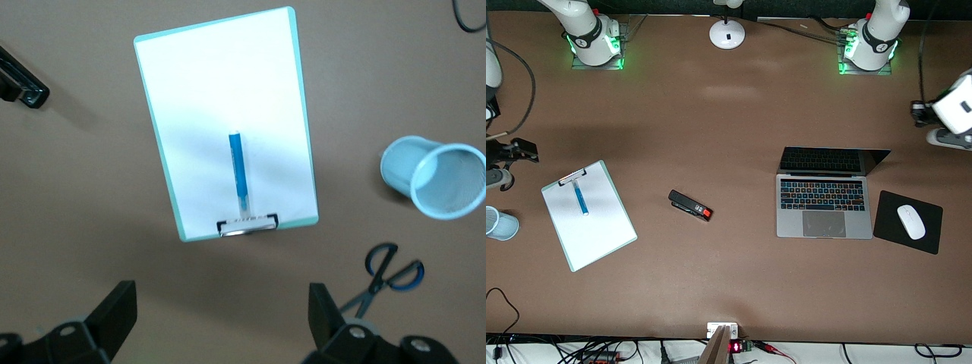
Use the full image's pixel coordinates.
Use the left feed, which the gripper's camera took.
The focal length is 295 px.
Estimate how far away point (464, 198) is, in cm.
35.5
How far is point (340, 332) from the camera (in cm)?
10.7
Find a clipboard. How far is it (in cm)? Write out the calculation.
Pixel: (228, 122)
Edges: (213, 21), (245, 232)
Span in the image = sqrt((245 - 213)**2 + (232 - 21)**2) = 213 px
Actual span ~ 30.5 cm
Depth = focal length * actual span / span in the image = 295 * 30.5 / 213 = 42.2 cm
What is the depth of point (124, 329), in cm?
13.5
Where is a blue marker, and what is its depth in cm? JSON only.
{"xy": [239, 165], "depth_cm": 42.8}
